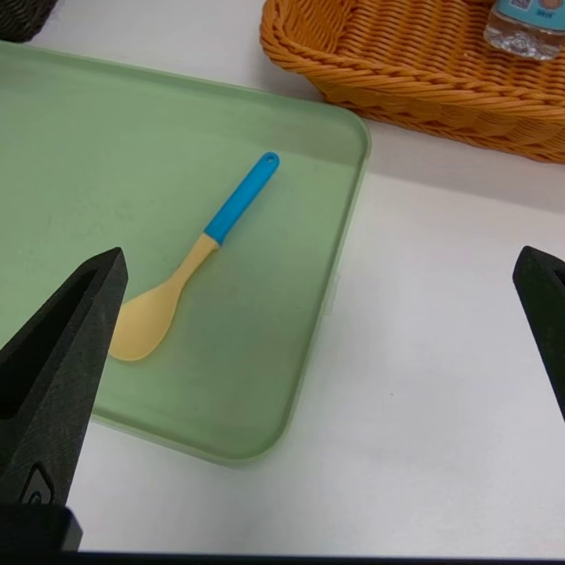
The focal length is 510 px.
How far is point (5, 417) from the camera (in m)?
0.080
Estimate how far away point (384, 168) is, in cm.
38.0
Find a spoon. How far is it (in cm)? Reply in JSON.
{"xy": [147, 312], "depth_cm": 34.9}
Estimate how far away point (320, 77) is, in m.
0.313
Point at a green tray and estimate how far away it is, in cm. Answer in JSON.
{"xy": [104, 150], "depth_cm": 40.6}
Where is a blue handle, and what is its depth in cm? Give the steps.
Location: (258, 175)
Endpoints: (212, 238), (274, 153)
Apparent span = sqrt((274 - 212)**2 + (238 - 153)**2) = 105 px
Real span ~ 7.7 cm
Distance from the camera = focal length * real span / apparent span = 510 * 7.7 / 105 = 37.4 cm
